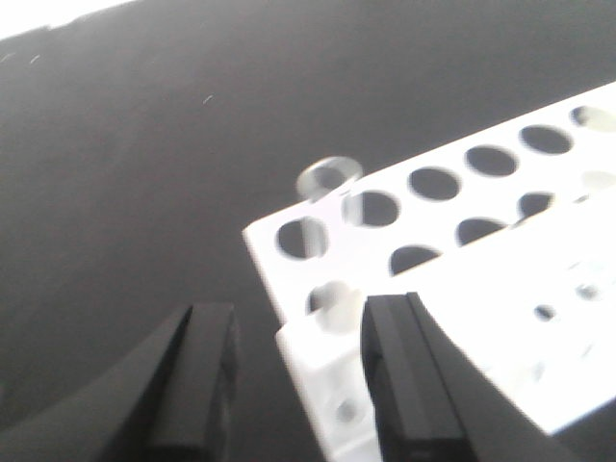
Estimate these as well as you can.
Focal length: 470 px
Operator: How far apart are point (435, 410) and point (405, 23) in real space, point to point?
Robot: 49.1 cm
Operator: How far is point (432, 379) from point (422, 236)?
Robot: 10.8 cm
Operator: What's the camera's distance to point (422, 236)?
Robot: 18.9 cm
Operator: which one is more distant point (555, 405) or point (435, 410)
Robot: point (555, 405)
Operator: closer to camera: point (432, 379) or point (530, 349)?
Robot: point (432, 379)
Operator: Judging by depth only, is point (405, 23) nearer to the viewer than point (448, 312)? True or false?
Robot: false
